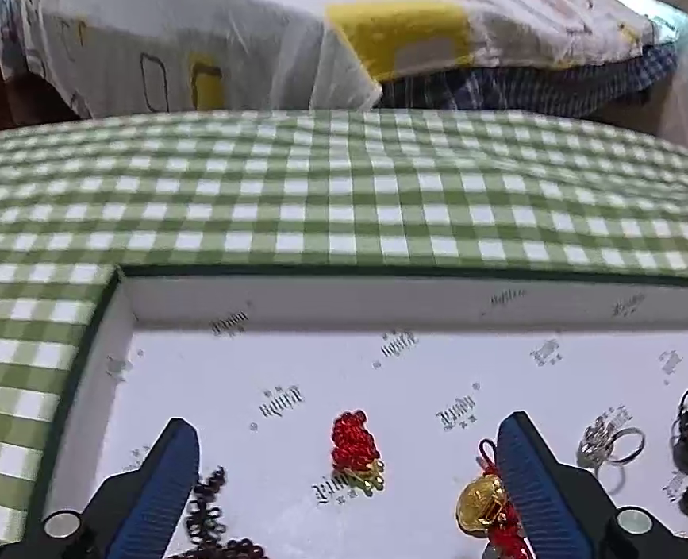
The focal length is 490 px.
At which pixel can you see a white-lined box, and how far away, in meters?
[422, 315], 0.218 meters

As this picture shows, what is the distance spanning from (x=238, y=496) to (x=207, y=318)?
0.085 metres

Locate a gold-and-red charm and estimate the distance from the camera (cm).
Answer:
(490, 510), 15.0 cm

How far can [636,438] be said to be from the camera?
0.593 ft

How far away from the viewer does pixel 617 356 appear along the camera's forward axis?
215 mm

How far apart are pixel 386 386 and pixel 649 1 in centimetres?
168.1

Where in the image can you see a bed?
(328, 14)

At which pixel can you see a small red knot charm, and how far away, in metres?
(355, 450), 0.163 metres

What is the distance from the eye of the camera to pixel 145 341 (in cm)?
20.8

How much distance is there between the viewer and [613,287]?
0.214m

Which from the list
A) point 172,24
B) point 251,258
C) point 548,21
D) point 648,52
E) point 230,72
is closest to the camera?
point 251,258

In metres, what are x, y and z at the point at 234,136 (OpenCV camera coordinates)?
(-0.085, -0.111, 0.362)

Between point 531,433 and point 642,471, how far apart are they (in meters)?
0.119

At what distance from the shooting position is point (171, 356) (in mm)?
202

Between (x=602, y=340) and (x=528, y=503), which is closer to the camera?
(x=528, y=503)

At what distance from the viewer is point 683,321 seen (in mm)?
229

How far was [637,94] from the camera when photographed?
136.9cm

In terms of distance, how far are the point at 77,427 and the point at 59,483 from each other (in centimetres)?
2.4

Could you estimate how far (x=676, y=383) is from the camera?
0.666 feet

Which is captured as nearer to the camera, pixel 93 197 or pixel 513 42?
pixel 93 197

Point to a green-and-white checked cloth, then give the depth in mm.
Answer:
(343, 188), 307 mm

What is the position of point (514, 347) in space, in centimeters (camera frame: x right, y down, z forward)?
(8.0, 3.1, 21.6)
